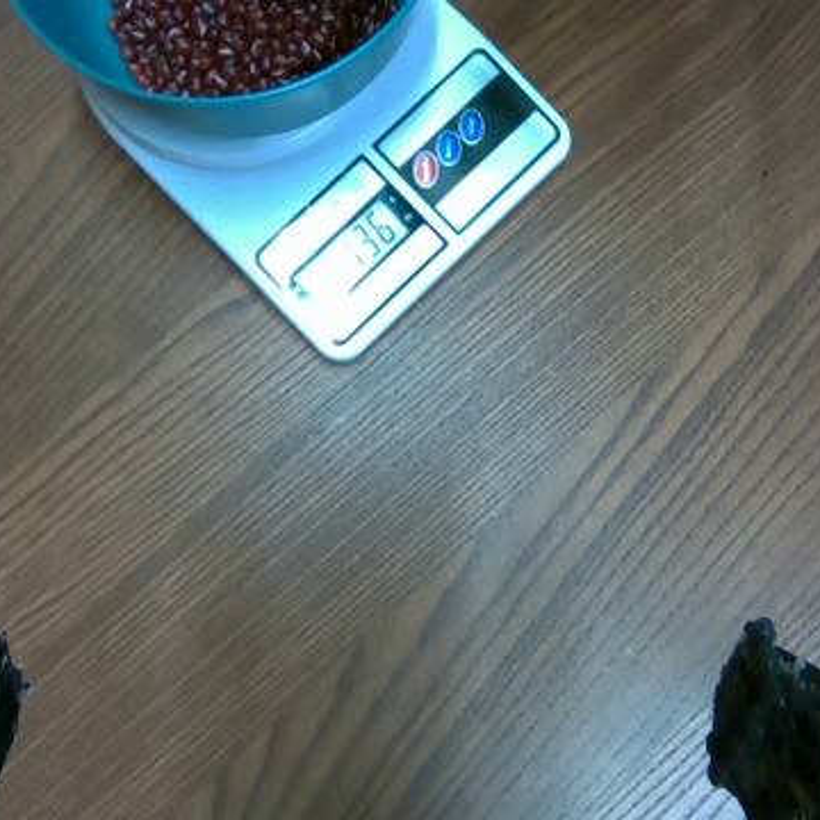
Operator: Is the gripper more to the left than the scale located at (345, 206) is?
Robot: nope
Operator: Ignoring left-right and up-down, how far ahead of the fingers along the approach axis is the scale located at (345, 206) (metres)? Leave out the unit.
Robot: 0.264
